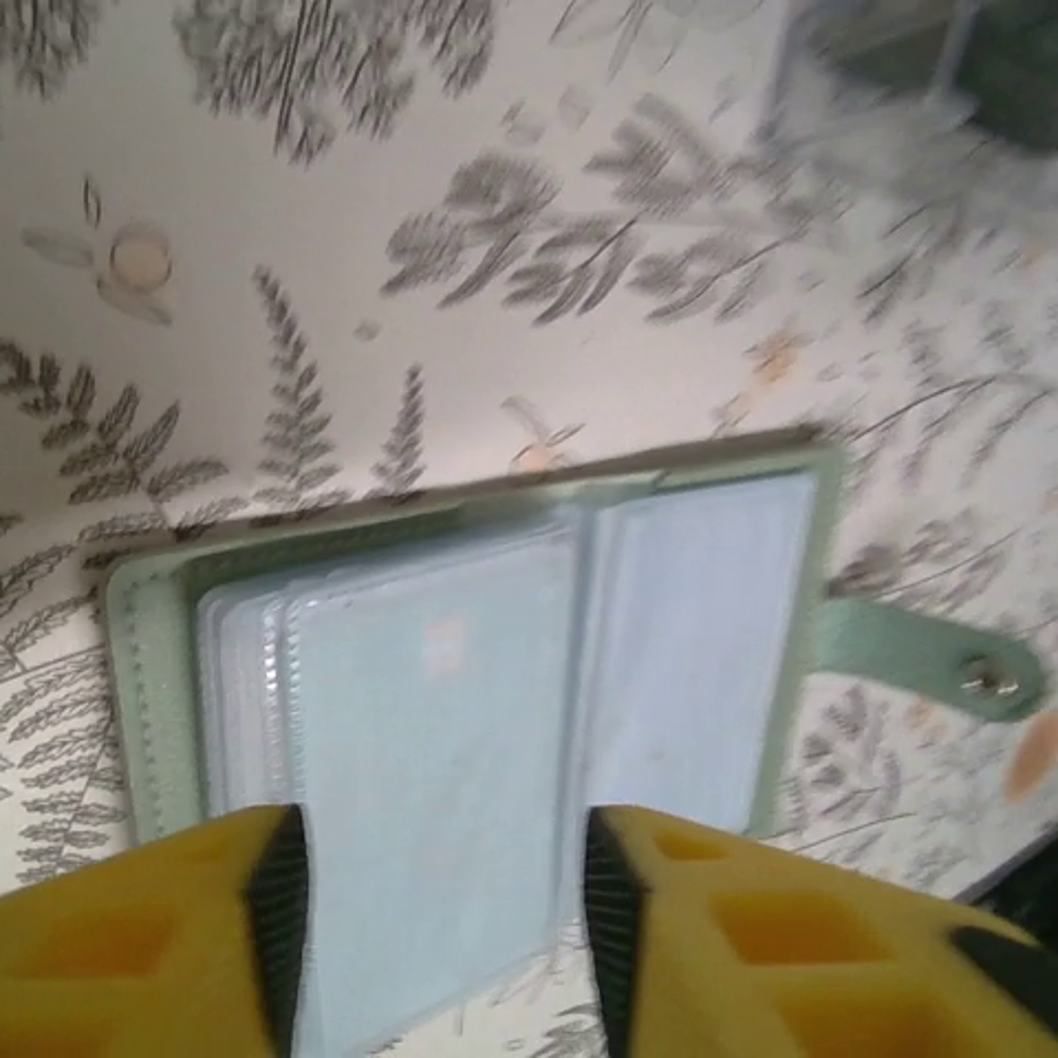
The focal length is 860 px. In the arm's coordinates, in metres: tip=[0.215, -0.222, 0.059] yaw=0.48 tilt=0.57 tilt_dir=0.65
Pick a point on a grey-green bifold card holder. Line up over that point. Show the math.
Grey-green bifold card holder: at (455, 671)
Spot straight below the gripper: (292, 679)
Gap right in the image: about 0.028 m
Gap up in the image: about -0.008 m
Image right, in the arm's axes = (cos(yaw), sin(yaw)) = (cos(0.48), sin(0.48)) = (0.887, 0.462)
Image up, in the arm's axes = (-sin(yaw), cos(yaw)) = (-0.462, 0.887)
Move = gap right * image right + gap up * image up = 0.028 * (0.887, 0.462) + (-0.008) * (-0.462, 0.887) = (0.029, 0.006) m
Target = tip + move = (0.215, -0.222) + (0.029, 0.006) = (0.244, -0.216) m
Length of the move = sqrt(0.029^2 + 0.006^2) = 0.030 m
Lined up already (within 0.02 m)? 0.030 >= 0.02, so no
